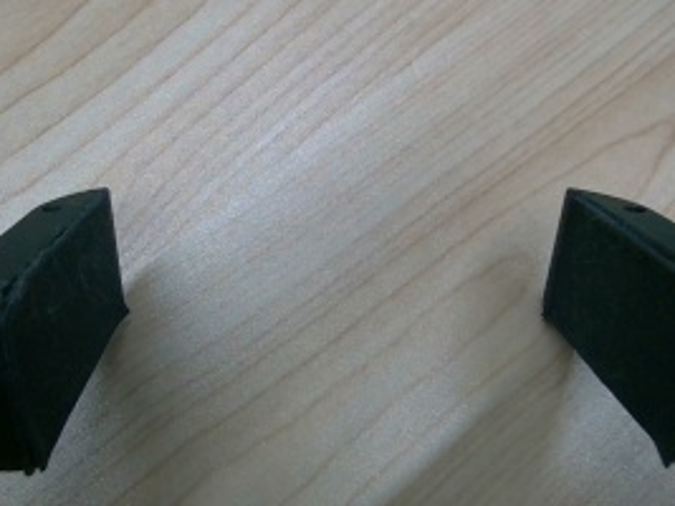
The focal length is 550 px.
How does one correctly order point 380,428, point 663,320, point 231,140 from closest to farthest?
point 663,320
point 380,428
point 231,140

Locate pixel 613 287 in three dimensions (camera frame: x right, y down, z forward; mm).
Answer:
(38, 5, 79)

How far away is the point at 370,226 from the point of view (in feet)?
0.354

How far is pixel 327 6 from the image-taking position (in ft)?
0.426

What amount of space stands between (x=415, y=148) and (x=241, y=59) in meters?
0.044

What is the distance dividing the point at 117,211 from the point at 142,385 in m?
0.035

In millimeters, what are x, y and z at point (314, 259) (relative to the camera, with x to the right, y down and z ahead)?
(-5, 1, 105)

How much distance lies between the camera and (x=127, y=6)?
0.414ft

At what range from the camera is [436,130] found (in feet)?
0.387

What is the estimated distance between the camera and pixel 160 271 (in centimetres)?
10.1

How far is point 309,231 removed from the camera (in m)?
0.107

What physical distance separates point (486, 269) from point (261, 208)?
0.147 feet

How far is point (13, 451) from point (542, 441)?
79 mm

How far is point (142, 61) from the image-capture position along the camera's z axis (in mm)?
120

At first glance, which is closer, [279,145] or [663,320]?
[663,320]

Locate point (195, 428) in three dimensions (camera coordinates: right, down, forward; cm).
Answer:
(-2.4, 3.0, 9.1)

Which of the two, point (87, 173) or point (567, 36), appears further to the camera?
point (567, 36)

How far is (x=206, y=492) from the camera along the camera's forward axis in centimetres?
8.8

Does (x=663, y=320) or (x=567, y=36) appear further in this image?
(x=567, y=36)

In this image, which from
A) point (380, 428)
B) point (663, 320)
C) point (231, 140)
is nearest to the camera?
point (663, 320)

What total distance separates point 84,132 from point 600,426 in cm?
11.3

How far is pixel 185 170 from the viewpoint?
0.110 metres

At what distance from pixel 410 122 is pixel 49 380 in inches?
3.37
